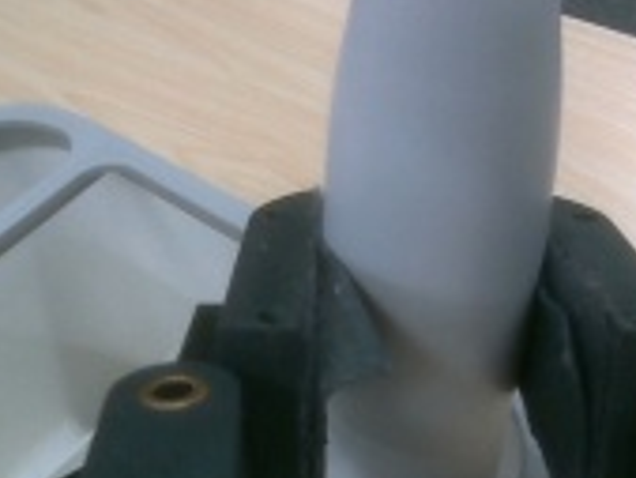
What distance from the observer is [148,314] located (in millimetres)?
213

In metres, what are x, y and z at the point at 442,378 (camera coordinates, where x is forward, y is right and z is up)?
(0.089, 0.014, -0.015)

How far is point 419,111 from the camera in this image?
78mm

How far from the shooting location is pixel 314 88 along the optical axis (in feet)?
1.161

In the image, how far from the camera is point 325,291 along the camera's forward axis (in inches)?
3.49

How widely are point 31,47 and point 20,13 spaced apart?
33mm

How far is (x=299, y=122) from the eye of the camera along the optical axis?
1.117 ft

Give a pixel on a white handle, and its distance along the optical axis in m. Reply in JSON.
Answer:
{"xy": [449, 186], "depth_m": 0.080}

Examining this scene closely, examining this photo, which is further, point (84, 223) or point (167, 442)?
point (84, 223)

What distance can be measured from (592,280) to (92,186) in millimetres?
119

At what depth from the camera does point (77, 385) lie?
0.751 feet

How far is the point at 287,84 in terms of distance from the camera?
0.358 m

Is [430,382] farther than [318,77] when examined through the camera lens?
No

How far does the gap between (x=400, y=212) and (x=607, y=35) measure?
31.7 centimetres

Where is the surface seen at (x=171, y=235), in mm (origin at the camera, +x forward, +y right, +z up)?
(178, -31, 1)

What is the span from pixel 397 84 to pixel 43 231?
0.114 metres

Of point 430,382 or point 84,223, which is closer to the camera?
point 430,382

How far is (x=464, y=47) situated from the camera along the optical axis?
2.92 inches
